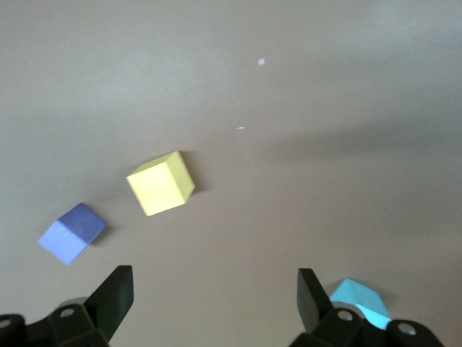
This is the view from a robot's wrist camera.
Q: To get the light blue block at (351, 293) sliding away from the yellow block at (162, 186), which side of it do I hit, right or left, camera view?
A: Left
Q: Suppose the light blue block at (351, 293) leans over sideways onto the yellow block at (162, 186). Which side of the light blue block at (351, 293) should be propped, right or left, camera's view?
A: Left
